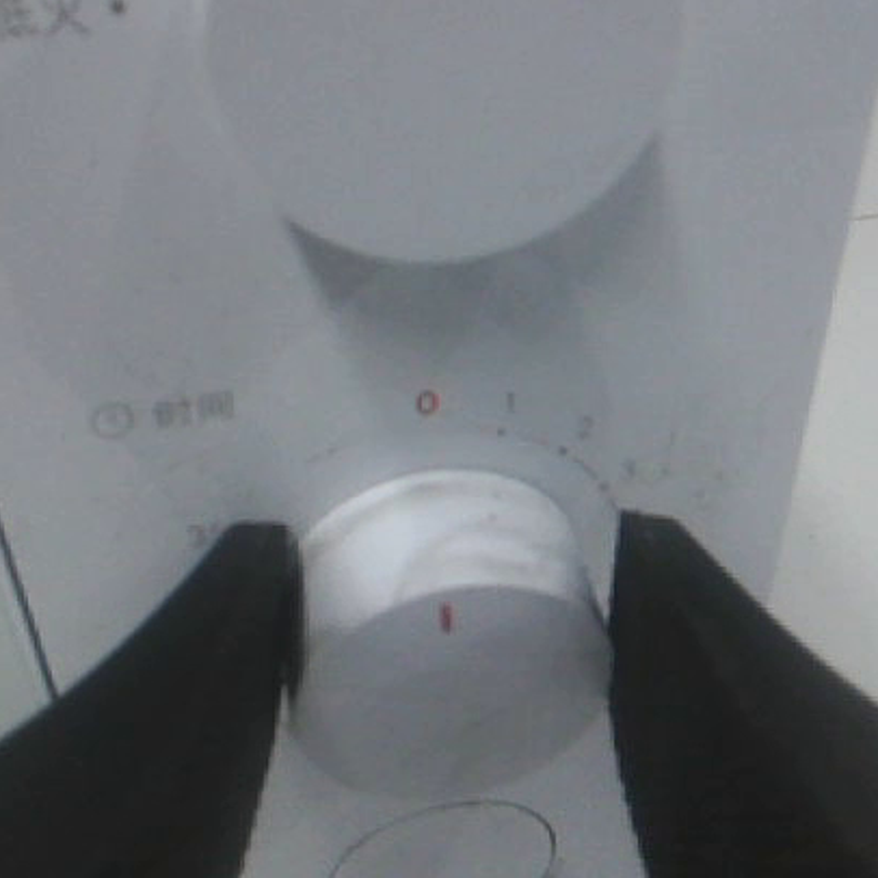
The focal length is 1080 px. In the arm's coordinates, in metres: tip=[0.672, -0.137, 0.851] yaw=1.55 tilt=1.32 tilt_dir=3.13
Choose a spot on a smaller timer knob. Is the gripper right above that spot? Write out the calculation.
Smaller timer knob: at (446, 673)
Where the gripper would land: (448, 597)
Offset right in the image ≈ 0.000 m
Offset up in the image ≈ -0.008 m
Image right, in the arm's axes = (cos(yaw), sin(yaw)) = (cos(1.55), sin(1.55)) = (0.021, 1.000)
Image up, in the arm's axes = (-sin(yaw), cos(yaw)) = (-1.000, 0.021)
Move = offset right · image right + offset up · image up = 0.000 · (0.021, 1.000) + (-0.008) · (-1.000, 0.021) = (0.008, 0.000) m
New position = tip + move = (0.672, -0.137) + (0.008, 0.000) = (0.680, -0.137) m
Length of the move = √(0.008² + 0.000²) = 0.008 m
Lined up (within 0.02 m)? 0.008 < 0.02, so yes
